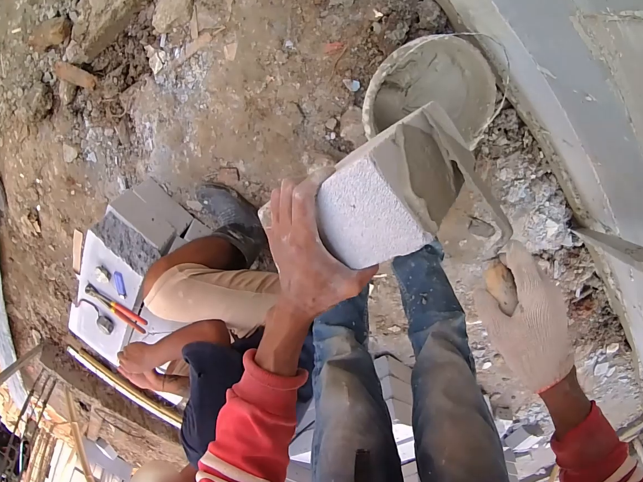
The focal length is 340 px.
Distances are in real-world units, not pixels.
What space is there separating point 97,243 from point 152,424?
6.101 feet

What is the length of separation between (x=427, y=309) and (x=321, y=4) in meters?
0.732

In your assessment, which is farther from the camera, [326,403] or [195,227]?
[195,227]

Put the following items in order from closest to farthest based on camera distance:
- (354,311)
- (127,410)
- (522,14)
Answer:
(522,14), (354,311), (127,410)

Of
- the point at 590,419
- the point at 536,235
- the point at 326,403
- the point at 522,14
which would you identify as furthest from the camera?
the point at 536,235

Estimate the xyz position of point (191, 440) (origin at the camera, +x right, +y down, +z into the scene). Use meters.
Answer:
(-0.265, 0.363, 0.526)

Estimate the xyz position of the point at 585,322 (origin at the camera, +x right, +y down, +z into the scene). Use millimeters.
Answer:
(1175, 382, 1168)

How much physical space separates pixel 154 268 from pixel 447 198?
0.562 meters

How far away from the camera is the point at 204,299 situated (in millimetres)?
630

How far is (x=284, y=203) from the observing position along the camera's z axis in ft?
1.114

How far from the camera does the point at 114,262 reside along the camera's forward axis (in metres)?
0.779

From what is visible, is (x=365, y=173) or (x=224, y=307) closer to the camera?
(x=365, y=173)

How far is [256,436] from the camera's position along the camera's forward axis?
310 millimetres

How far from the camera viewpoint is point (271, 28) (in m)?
0.721

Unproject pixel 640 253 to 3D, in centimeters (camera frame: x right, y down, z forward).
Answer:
(47.5, 2.0, 34.4)

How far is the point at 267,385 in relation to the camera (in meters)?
0.335

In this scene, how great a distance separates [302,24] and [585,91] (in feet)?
2.098

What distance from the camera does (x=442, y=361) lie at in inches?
21.22

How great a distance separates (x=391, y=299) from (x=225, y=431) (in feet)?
2.952

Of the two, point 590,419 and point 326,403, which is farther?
point 326,403

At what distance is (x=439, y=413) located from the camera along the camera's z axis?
477 millimetres

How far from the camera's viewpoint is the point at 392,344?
4.120 ft

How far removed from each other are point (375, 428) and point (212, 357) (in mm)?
323
